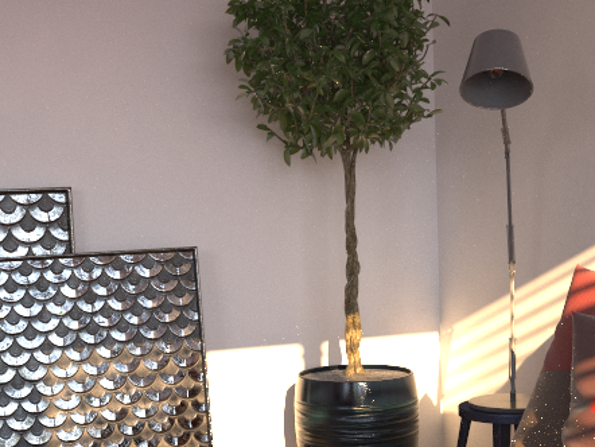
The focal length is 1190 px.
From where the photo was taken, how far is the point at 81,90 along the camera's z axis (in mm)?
4206

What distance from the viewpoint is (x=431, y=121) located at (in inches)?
188

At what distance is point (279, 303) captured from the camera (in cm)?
452

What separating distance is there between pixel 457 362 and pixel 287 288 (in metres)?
0.74

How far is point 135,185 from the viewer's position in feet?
14.1

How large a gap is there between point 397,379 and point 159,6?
1.58 metres

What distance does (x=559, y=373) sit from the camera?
2.90m

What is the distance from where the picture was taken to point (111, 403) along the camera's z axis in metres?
4.02

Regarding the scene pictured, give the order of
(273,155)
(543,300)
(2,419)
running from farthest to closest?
1. (273,155)
2. (543,300)
3. (2,419)

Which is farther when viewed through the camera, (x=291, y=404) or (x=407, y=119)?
(x=291, y=404)

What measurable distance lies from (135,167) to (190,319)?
0.59 m

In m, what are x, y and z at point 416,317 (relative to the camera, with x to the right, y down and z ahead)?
(0.47, 0.37, 4.76)

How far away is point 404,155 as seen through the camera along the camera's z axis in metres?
4.72

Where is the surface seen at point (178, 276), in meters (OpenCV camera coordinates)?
(-0.42, 0.19, 4.17)

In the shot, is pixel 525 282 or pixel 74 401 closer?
pixel 74 401

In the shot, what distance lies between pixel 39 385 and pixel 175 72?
1.24 metres

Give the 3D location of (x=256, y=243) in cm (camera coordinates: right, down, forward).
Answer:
(-16, 7, 448)

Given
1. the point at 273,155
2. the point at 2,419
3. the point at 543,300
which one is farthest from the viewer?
the point at 273,155

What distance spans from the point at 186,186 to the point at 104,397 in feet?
2.78

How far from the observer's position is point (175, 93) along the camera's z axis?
435 centimetres

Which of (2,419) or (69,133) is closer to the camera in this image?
(2,419)

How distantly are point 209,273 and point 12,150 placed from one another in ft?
2.80

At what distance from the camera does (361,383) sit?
4044 millimetres
